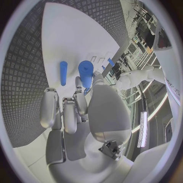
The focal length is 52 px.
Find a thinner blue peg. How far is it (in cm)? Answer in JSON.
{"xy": [63, 72], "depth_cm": 8.8}
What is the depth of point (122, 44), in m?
0.27
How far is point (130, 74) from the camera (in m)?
0.33
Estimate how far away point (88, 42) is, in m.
0.10
